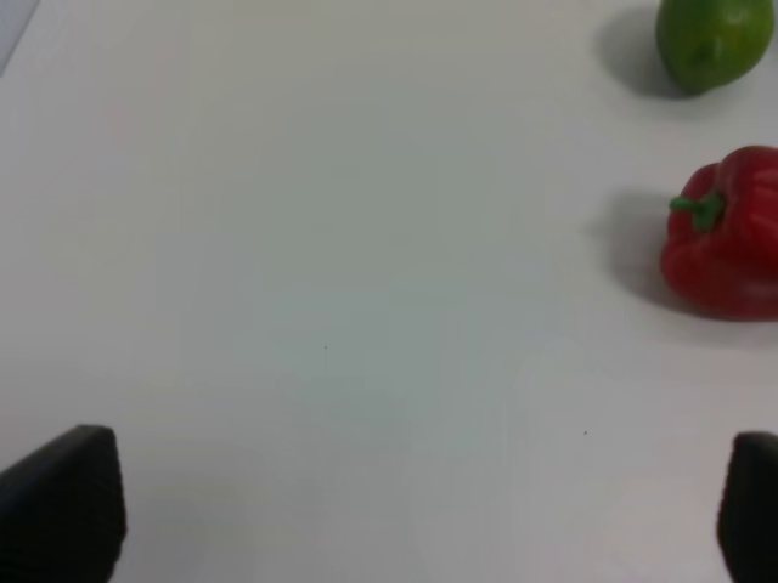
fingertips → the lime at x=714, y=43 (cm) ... 38
